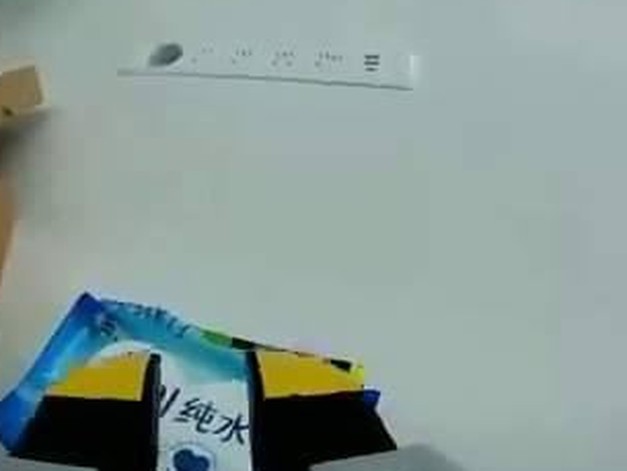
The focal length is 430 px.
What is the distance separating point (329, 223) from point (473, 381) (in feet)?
0.45

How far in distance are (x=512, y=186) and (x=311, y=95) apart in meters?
0.18

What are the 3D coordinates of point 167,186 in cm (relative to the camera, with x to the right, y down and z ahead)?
(-10.9, -3.6, 31.0)

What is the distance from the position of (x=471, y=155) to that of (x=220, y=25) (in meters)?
0.30

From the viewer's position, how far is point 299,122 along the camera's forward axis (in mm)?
340

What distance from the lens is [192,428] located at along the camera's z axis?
0.18 metres

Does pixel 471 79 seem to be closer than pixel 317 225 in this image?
No

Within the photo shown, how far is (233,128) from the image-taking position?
0.34 m

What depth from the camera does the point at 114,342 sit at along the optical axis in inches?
8.22

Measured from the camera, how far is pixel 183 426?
18.0cm

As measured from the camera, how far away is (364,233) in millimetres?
282

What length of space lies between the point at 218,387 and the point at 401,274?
0.424ft

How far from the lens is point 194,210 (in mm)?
297

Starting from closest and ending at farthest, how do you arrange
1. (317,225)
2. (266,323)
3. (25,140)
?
1. (266,323)
2. (317,225)
3. (25,140)

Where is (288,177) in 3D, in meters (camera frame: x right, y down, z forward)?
(-0.018, -0.041, 0.310)

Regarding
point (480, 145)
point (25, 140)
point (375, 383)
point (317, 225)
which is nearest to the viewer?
point (375, 383)

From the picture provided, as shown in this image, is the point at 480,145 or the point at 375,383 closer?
the point at 375,383

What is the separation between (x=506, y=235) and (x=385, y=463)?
0.787 feet

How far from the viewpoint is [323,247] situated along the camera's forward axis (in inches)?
10.96

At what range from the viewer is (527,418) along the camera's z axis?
0.21 m

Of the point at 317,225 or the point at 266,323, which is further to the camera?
the point at 317,225

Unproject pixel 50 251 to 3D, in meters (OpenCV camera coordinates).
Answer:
(-0.191, 0.018, 0.279)

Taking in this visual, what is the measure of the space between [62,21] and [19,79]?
0.26m
